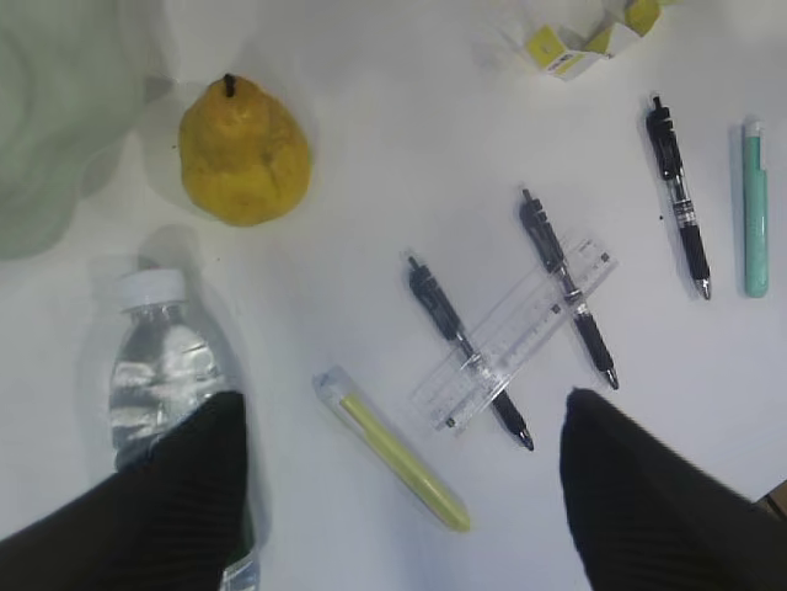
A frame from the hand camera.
the bottle at (167, 369) left or right of hand = left
left-right and up-down from the gripper's centerline to the yellow pear at (244, 148) (cm; use signs: + is right and down) = [-7.4, -2.6]
the yellow pear at (244, 148) approach depth from the jaw tips (cm) = 18.8
the bottle at (167, 369) distance along gripper axis (cm) = 16.1
